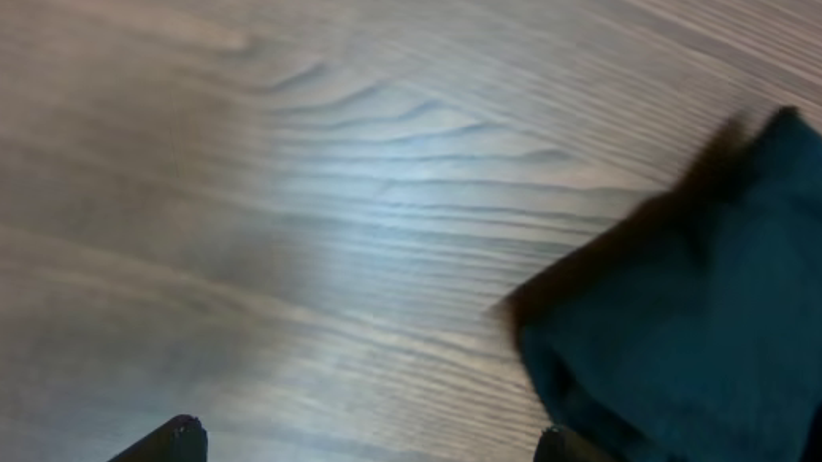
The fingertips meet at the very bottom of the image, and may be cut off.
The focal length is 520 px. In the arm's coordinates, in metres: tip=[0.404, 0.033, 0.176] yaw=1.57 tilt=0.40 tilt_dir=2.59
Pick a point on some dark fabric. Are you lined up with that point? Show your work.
Dark fabric: pixel (702, 362)
Going straight down, the gripper lands at: (298, 284)
Gap right in the image ≈ 0.203 m
Gap up in the image ≈ -0.038 m
Image right, in the arm's axes = (cos(yaw), sin(yaw)) = (cos(1.57), sin(1.57)) = (0.001, 1.000)
Image up, in the arm's axes = (-sin(yaw), cos(yaw)) = (-1.000, 0.001)
Move = gap right × image right + gap up × image up = 0.203 × (0.001, 1.000) + (-0.038) × (-1.000, 0.001) = (0.038, 0.203) m
Target = tip + move = (0.404, 0.033) + (0.038, 0.203) = (0.442, 0.236) m
Distance to move = √(0.038² + 0.203²) = 0.207 m
Lined up (within 0.02 m)? 0.207 ≥ 0.02, so no
